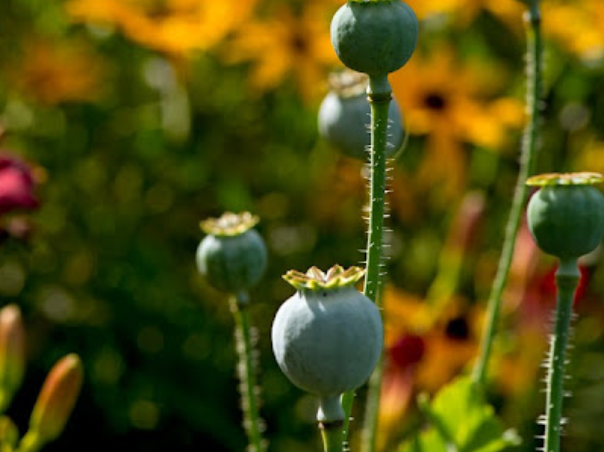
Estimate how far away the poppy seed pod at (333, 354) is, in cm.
124.3
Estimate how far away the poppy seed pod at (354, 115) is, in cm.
140.6
